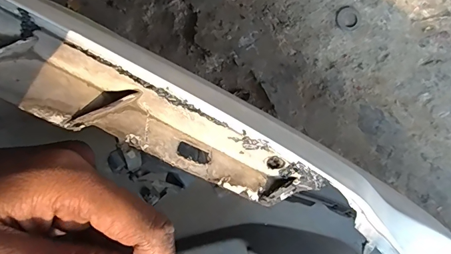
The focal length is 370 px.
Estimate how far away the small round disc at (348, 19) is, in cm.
66.4
